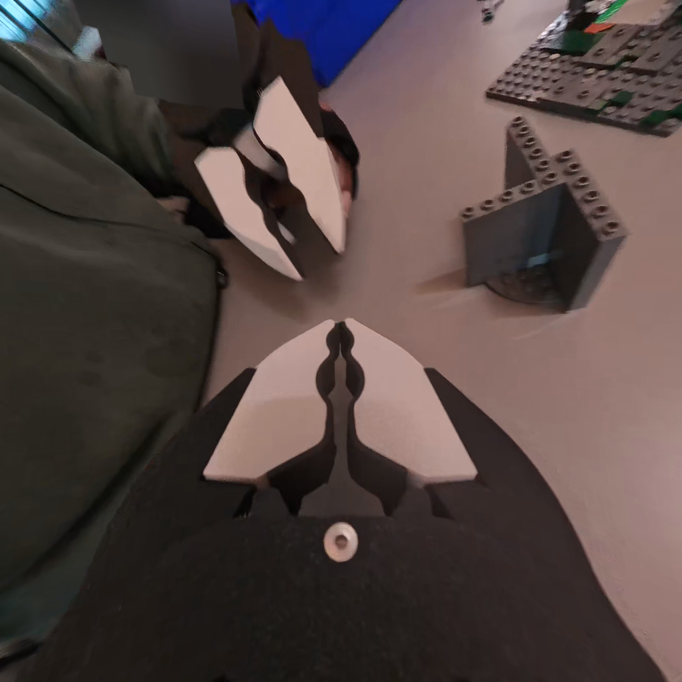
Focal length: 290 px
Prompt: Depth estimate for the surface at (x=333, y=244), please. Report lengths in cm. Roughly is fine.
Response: 16 centimetres

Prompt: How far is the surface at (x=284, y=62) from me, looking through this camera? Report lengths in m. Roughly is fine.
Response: 0.15 metres

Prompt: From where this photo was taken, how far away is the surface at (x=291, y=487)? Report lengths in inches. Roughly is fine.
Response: 3 inches

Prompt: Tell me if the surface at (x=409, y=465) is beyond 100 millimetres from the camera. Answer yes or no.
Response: no

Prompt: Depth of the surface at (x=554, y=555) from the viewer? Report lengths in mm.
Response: 51 millimetres

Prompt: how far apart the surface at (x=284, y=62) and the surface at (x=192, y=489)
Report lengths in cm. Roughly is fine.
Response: 20 centimetres

